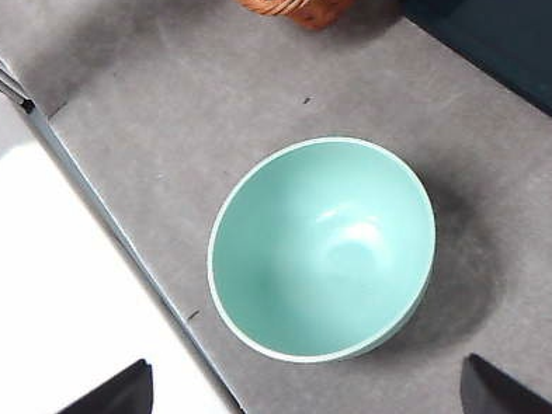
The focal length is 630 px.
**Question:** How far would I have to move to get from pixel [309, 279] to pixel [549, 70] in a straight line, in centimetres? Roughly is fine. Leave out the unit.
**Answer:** 19

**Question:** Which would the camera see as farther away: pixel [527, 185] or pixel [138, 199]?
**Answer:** pixel [138, 199]

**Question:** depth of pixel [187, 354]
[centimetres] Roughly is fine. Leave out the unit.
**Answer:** 38

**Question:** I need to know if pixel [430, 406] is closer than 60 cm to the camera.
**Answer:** yep

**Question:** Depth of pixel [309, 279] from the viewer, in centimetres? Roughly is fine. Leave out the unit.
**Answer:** 37

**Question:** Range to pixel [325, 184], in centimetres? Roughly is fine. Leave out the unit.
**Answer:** 37

